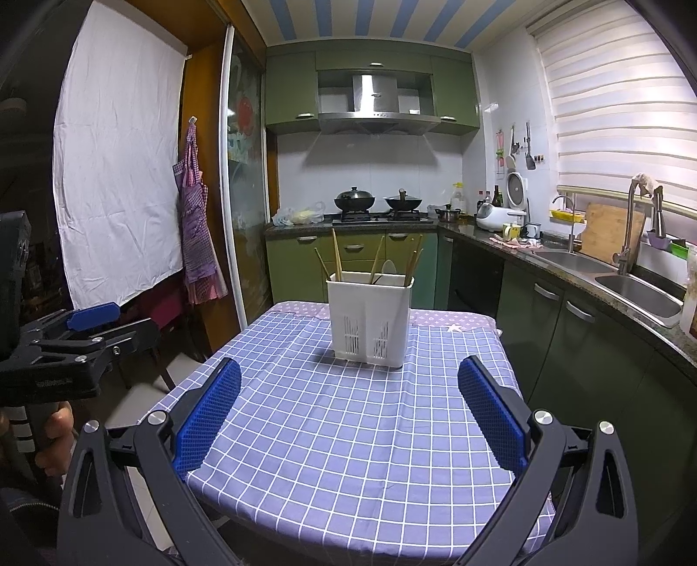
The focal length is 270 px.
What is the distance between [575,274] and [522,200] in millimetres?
1007

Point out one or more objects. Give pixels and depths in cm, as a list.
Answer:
- table (348,435): 32.6 cm

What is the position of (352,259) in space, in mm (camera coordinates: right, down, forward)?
(49, -204, 1952)

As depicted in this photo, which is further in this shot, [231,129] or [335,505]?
[231,129]

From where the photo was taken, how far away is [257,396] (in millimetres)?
403

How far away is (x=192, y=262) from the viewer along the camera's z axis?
4.256 ft

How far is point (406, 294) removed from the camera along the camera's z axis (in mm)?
414

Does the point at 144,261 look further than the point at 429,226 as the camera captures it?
No

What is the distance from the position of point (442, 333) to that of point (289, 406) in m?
0.367

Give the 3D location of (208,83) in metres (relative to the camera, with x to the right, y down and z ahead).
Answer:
(-0.780, -1.161, 1.043)

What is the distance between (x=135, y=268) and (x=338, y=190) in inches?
70.66

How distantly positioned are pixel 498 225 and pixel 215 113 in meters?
1.790

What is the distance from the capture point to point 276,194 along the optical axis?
222.8cm

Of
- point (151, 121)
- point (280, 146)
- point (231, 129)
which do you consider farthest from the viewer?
point (280, 146)

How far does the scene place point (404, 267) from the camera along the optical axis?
1.978 metres

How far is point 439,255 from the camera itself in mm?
1908

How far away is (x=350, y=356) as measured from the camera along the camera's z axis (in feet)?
1.621

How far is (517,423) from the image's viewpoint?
2.41 inches
